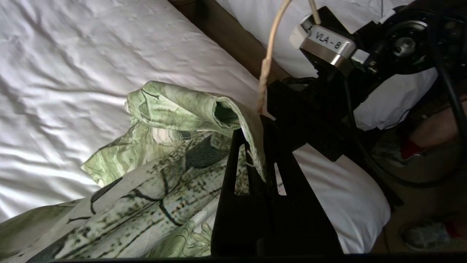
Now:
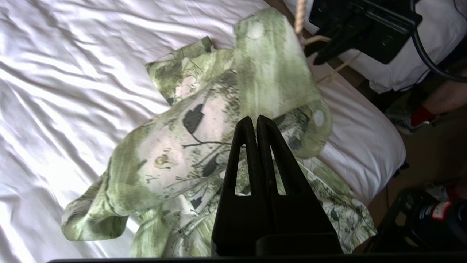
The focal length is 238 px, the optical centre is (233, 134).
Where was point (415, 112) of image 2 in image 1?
[403, 146]
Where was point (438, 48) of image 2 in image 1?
[413, 91]
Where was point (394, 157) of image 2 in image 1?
[376, 218]
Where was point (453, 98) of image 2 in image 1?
[438, 133]
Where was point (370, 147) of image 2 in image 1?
[350, 212]
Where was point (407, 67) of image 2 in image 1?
[388, 108]
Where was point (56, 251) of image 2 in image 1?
out of view
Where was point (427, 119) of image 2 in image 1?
[417, 151]
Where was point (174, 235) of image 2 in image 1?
out of view
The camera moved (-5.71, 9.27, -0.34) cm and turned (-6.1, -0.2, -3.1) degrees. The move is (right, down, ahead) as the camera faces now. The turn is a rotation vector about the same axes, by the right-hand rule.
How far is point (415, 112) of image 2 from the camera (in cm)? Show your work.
Same point in image 1: (403, 146)
Lens distortion: small
Corrected for the turn = (403, 146) rotated by (6.1, 0.2, 3.1) degrees = (404, 130)
Parallax in y = 130 − 112 = 18 px
Pixels from centre = 130 − 134 = -4 px
Depth = (focal length × move down − pixels from centre × move ahead) ÷ parallax = (238 × 9.27 − (-4) × (-0.34)) ÷ 18 = (2206.26 − 1.36) ÷ 18 = 2204.9 ÷ 18 = 122.5 cm
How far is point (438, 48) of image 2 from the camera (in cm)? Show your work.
Same point in image 1: (413, 91)
Lens distortion: small
Corrected for the turn = (413, 91) rotated by (6.1, 0.2, 3.1) degrees = (421, 74)
Parallax in y = 74 − 48 = 26 px
Pixels from centre = 74 − 134 = -60 px
Depth = (focal length × move down − pixels from centre × move ahead) ÷ parallax = (238 × 9.27 − (-60) × (-0.34)) ÷ 26 = (2206.26 − 20.4) ÷ 26 = 2185.86 ÷ 26 = 84.1 cm
